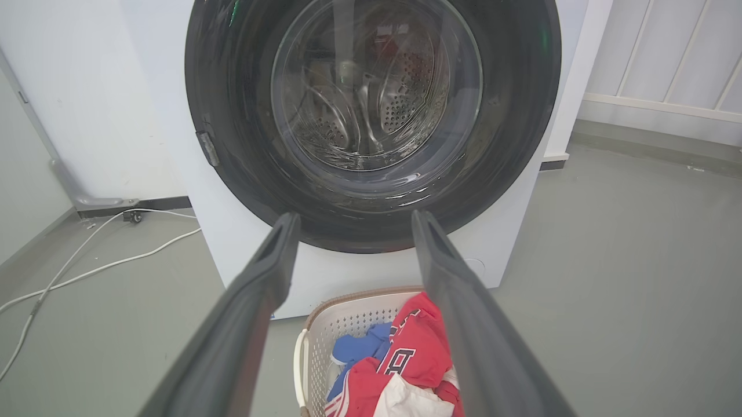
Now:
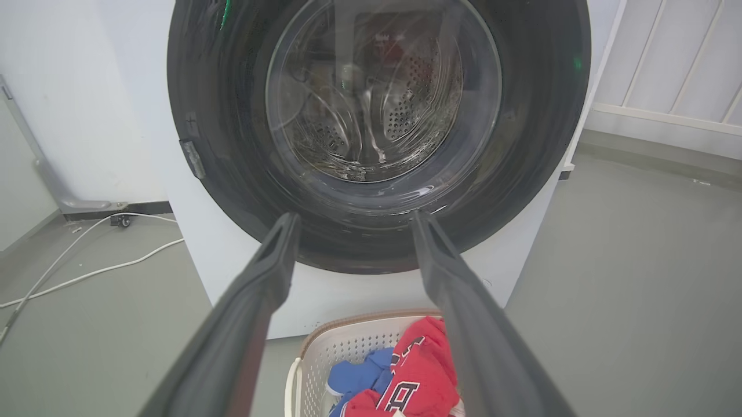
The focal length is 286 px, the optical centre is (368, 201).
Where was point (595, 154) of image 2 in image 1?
[590, 143]
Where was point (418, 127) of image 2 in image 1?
[413, 119]
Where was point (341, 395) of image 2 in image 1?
[344, 364]
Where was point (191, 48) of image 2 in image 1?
[205, 51]
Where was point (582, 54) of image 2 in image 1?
[553, 46]
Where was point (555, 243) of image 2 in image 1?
[548, 228]
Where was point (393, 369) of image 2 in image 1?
[391, 339]
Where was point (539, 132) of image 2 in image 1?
[518, 118]
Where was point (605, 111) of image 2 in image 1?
[599, 101]
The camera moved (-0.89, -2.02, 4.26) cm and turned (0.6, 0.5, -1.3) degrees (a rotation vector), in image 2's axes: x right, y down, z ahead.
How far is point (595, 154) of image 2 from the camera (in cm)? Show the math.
In image 1: (590, 143)
Lens distortion: small
Without the rotation = (590, 143) rotated by (-0.6, -0.5, 1.3) degrees = (587, 151)
Disparity in x = 587 - 595 = -8 px, too small to triangulate
Estimated depth ≈ 148.2 cm
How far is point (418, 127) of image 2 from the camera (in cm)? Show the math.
In image 1: (413, 119)
Lens distortion: small
Without the rotation = (413, 119) rotated by (-0.6, -0.5, 1.3) degrees = (412, 123)
Disparity in x = 412 - 418 = -6 px, too small to triangulate
Estimated depth ≈ 44.1 cm
